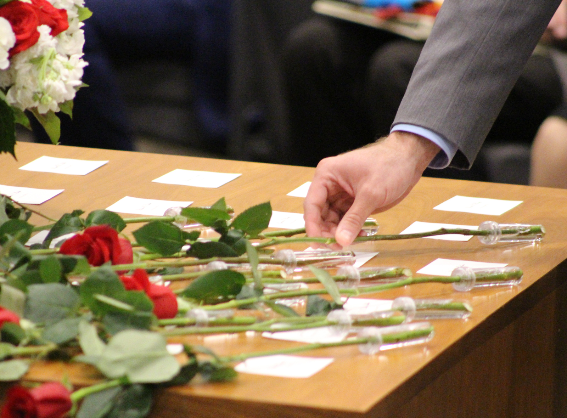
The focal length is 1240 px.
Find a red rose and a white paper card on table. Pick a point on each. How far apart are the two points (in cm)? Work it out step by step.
Red rose: at (99, 246), depth ≈ 115.0 cm
White paper card on table: at (284, 365), depth ≈ 108.1 cm
Gap in the image plane ≈ 20.0 cm
Depth gap = 115.0 - 108.1 = 6.9 cm
Straight-line distance = √(gap in the image plane² + depth gap²) = √(20.0² + 6.9²) = 21.2 cm
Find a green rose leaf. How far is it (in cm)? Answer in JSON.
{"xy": [138, 358], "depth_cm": 99.6}
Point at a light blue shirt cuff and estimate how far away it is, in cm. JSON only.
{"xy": [435, 140], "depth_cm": 145.5}
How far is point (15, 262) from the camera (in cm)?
113.9
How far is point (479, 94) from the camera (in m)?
1.464
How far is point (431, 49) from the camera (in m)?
1.507
